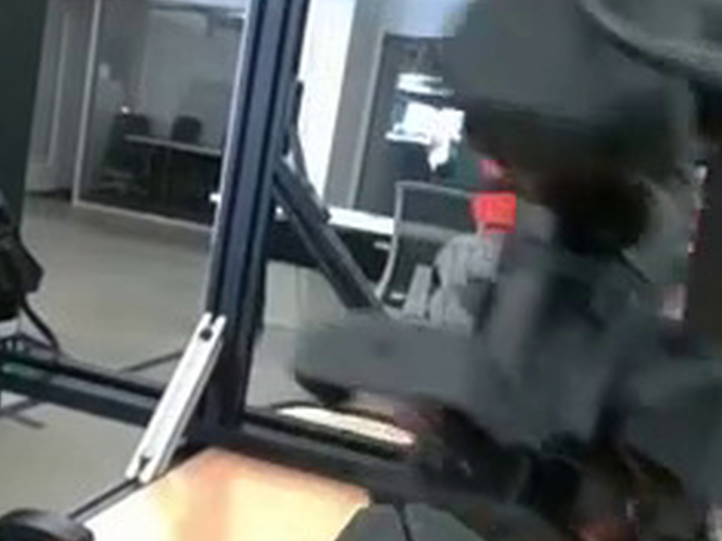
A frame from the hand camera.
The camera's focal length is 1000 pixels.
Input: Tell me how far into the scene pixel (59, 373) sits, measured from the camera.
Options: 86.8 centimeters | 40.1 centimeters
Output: 86.8 centimeters
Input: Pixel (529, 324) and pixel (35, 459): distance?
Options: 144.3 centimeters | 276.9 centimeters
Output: 276.9 centimeters
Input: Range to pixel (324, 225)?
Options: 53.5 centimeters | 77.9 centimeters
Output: 77.9 centimeters
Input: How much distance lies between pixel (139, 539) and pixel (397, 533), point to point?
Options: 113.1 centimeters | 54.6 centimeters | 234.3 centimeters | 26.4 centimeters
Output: 54.6 centimeters
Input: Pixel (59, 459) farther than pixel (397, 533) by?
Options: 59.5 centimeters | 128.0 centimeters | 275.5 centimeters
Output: 275.5 centimeters
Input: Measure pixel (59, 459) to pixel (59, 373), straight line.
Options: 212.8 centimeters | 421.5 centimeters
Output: 212.8 centimeters
